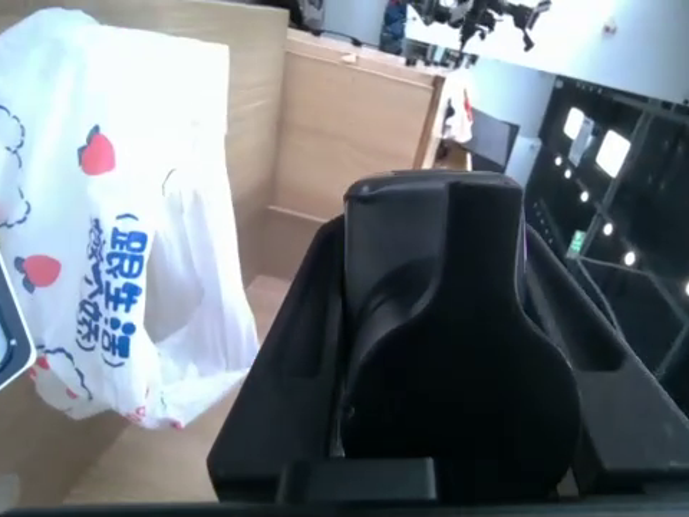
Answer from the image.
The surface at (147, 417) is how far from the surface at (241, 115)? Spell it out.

Forty-three centimetres

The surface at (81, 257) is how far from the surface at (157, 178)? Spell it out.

Seven centimetres

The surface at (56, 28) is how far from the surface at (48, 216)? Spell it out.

Twelve centimetres

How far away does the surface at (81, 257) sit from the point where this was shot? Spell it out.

Thirty-two centimetres

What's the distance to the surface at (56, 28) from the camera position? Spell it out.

Thirty centimetres

